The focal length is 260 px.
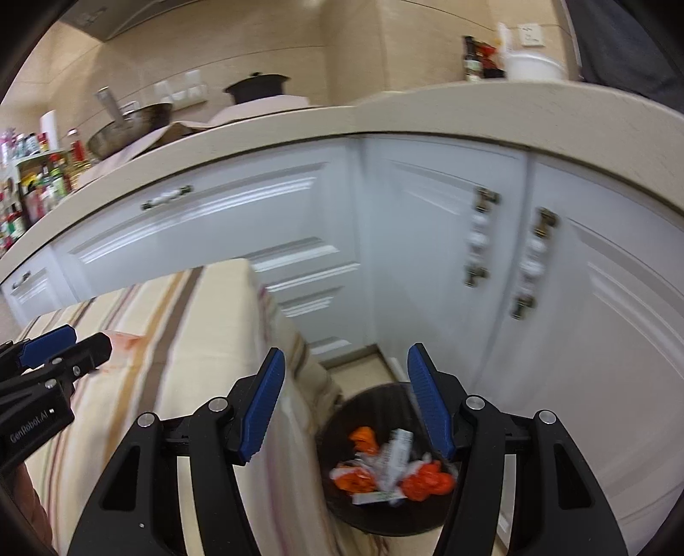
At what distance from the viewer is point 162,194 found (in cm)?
40.2

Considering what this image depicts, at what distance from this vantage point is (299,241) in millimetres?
589

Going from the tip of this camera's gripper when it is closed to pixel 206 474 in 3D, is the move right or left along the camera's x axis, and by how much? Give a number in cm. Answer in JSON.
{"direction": "left", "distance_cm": 3.6}

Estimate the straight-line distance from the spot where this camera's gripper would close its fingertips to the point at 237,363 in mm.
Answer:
137

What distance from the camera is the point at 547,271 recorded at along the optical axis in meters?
0.202

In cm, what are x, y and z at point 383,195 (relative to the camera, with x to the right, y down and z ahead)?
(7.7, -18.8, 50.7)

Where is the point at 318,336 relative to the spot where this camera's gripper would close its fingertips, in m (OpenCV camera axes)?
(-0.079, 0.106, 0.627)

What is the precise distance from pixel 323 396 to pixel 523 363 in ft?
1.480

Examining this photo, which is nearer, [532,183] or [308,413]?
[532,183]

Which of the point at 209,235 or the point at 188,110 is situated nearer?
the point at 209,235

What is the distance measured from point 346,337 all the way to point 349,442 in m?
0.391

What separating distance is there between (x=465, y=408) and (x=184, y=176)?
55.5 cm

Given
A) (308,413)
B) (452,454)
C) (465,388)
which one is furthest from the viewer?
(465,388)

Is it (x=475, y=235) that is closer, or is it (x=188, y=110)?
(x=475, y=235)

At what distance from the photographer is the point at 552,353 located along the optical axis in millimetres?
209

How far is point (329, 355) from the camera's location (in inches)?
32.06

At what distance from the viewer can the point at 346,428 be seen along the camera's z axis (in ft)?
1.382

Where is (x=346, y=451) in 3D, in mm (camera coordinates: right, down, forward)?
(3, 300, 414)

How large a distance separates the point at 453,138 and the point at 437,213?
4.64 inches

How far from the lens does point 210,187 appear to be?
0.449 meters

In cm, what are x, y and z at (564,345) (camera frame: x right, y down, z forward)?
(22.2, 5.9, 19.2)

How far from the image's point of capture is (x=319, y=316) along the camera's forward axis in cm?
71.5

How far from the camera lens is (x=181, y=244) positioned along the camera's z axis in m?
0.480

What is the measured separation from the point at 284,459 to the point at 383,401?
0.261 meters

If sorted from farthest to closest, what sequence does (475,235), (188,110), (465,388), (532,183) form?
(188,110), (465,388), (475,235), (532,183)

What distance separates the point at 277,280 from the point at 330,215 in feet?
0.650

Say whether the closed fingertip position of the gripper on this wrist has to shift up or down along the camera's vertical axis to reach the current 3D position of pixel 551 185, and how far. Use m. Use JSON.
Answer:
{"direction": "up", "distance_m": 0.128}
